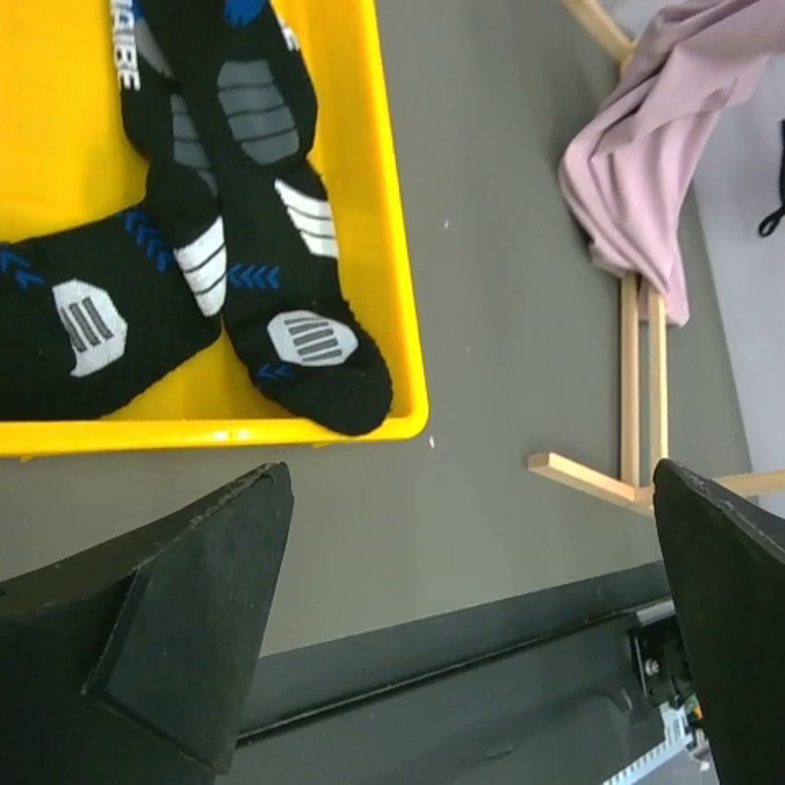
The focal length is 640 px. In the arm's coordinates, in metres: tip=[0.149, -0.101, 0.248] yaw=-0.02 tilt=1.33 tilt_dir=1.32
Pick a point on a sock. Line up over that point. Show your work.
Sock: pixel (56, 326)
Spot straight below the gripper: (139, 559)
Gap right in the picture ~ -0.063 m
Gap up in the picture ~ 0.093 m
Picture right, in the arm's axes = (cos(yaw), sin(yaw)) = (cos(-0.02), sin(-0.02)) = (1.000, -0.020)
Picture up, in the arm's axes = (-sin(yaw), cos(yaw)) = (0.020, 1.000)
Move = gap right * picture right + gap up * picture up = -0.063 * (1.000, -0.020) + 0.093 * (0.020, 1.000) = (-0.061, 0.094) m
New position = tip + move = (0.149, -0.101) + (-0.061, 0.094) = (0.088, -0.007) m
Length of the move = sqrt((-0.061)**2 + 0.094**2) = 0.112 m
Lined up before moving (within 0.02 m)? 0.112 >= 0.02, so no
